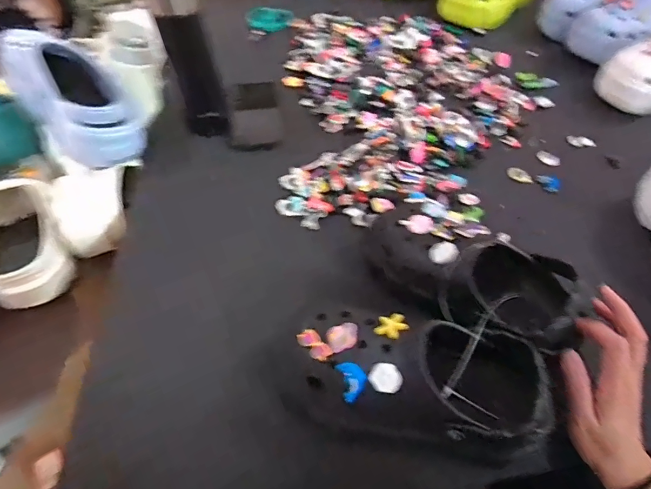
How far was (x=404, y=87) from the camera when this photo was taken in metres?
0.722

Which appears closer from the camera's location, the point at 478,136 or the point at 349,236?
the point at 349,236

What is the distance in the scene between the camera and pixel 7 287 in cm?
58.6

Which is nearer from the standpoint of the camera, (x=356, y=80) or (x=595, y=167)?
(x=595, y=167)

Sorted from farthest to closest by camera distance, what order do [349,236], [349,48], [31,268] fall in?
[349,48] > [31,268] > [349,236]

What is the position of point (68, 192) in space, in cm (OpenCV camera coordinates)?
(-34.1, -7.0, 61.7)

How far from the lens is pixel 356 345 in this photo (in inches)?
14.59

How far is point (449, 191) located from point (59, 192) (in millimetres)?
531

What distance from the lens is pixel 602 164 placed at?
60.4 centimetres

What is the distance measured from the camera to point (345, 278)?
532 mm

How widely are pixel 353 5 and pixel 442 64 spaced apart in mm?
343

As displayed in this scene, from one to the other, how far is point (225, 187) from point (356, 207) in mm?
225

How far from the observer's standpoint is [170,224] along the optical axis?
0.627 meters

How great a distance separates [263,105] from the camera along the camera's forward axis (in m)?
0.692

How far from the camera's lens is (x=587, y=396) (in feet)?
1.127

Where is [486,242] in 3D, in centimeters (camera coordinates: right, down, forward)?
(15.8, -0.2, 39.4)

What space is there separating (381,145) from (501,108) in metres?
0.229

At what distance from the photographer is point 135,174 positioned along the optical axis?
651 millimetres

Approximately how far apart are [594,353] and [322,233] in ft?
1.099

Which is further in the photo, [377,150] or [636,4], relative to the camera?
[636,4]

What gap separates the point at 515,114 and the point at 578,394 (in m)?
0.469

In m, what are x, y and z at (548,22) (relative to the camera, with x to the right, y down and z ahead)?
(0.456, -0.454, 0.806)

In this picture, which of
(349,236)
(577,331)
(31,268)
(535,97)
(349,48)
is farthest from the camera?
(349,48)
